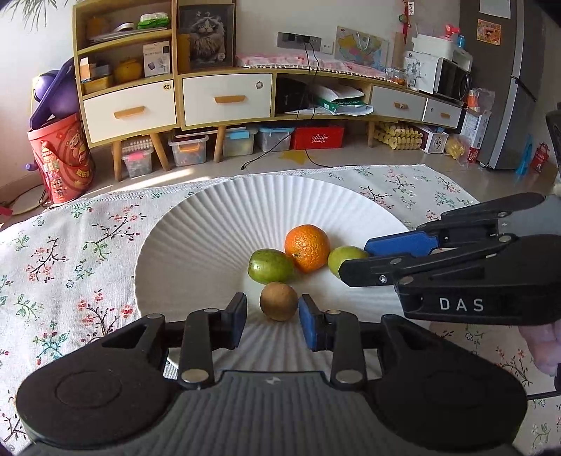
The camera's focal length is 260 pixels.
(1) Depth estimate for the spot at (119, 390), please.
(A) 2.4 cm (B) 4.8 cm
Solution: (B)
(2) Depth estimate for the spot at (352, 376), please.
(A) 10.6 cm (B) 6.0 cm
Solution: (B)
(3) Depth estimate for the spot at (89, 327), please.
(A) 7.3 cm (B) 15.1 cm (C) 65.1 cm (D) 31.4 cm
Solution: (B)
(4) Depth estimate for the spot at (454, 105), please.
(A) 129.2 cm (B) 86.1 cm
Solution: (A)
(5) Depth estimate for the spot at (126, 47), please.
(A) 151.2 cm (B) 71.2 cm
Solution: (B)
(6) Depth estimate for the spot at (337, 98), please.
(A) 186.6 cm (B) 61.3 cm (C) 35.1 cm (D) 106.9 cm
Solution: (D)
